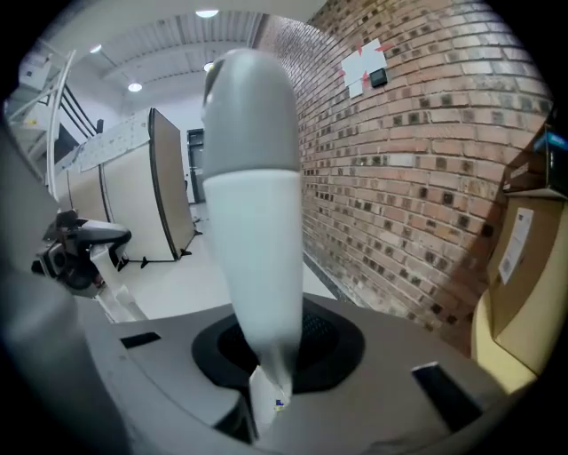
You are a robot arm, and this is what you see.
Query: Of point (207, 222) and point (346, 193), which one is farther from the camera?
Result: point (207, 222)
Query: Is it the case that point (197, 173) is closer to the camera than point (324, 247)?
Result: no
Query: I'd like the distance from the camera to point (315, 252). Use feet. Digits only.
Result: 4.0
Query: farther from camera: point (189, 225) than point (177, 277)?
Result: yes
